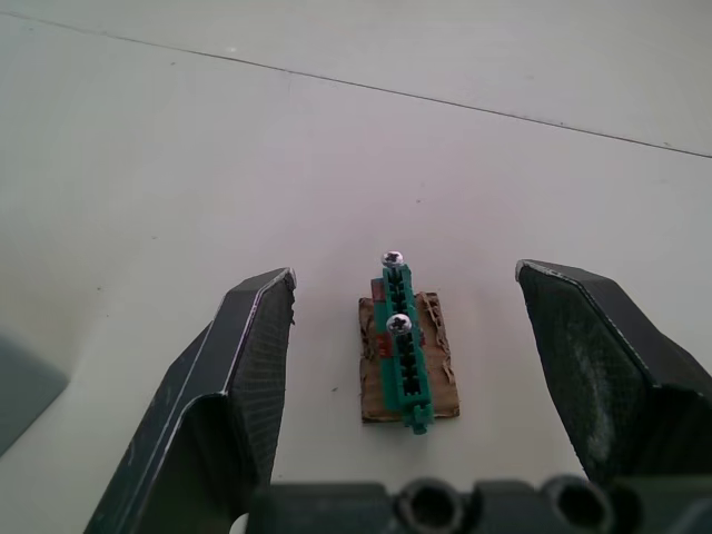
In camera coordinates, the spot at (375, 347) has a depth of 12.4 cm.
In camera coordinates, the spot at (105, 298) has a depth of 14.6 cm.
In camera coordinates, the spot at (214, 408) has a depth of 6.0 cm.
